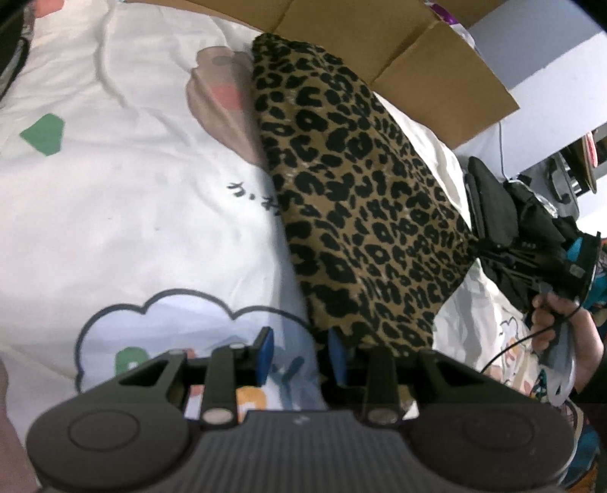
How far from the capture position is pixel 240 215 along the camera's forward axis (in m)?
0.206

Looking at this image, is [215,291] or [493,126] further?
[493,126]

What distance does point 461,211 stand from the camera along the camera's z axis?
40.7 cm

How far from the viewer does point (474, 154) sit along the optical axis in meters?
0.521

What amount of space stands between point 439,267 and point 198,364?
303 millimetres

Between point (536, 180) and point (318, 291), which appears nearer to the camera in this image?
point (318, 291)

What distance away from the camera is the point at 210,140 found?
0.699ft

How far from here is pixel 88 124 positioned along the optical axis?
0.509 ft

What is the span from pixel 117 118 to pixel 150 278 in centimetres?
14.1

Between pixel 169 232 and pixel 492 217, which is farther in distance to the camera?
pixel 492 217

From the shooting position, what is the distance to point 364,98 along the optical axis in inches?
11.41

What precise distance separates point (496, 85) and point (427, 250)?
36.8cm

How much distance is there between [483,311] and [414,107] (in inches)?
15.03

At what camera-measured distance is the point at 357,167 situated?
0.263m

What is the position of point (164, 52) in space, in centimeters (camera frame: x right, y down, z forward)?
(-15.0, -22.6, 21.2)

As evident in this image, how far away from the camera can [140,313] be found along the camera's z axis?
0.479 ft

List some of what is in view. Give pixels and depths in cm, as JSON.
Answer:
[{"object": "white printed bedspread", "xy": [113, 189], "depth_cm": 15.7}]

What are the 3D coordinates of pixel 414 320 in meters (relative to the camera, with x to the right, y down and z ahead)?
(0.104, 0.054, 0.248)
